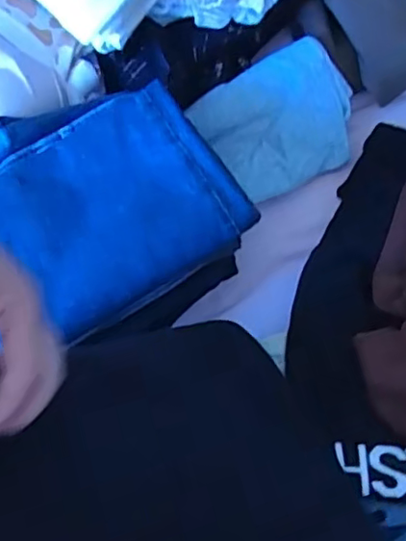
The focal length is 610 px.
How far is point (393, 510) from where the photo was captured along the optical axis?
1.970 ft

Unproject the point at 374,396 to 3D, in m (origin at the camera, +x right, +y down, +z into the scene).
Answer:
(0.161, 0.118, 0.568)

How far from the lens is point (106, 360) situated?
474 millimetres

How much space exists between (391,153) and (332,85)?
0.357 ft

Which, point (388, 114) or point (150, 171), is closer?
point (150, 171)

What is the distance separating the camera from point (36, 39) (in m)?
0.696

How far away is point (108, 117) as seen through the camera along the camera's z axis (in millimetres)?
643

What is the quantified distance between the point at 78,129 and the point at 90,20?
0.111m

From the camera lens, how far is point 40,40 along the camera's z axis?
0.698m

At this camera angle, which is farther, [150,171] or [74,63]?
[74,63]

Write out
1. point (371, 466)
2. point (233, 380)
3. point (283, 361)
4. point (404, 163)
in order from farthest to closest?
point (404, 163) → point (283, 361) → point (371, 466) → point (233, 380)

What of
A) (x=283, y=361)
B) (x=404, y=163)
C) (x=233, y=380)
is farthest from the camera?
(x=404, y=163)

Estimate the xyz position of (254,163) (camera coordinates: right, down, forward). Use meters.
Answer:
(0.064, -0.132, 0.745)

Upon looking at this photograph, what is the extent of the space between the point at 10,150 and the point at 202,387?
32.6cm

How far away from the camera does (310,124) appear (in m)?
0.727

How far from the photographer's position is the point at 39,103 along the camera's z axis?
0.658m

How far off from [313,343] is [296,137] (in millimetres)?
260

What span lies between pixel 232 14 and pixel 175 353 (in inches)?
15.61

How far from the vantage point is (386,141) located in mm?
734

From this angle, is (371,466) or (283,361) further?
(283,361)

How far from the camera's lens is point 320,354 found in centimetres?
60.2

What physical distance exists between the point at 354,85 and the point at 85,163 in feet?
1.221

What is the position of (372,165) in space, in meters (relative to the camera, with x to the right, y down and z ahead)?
(0.208, -0.129, 0.731)
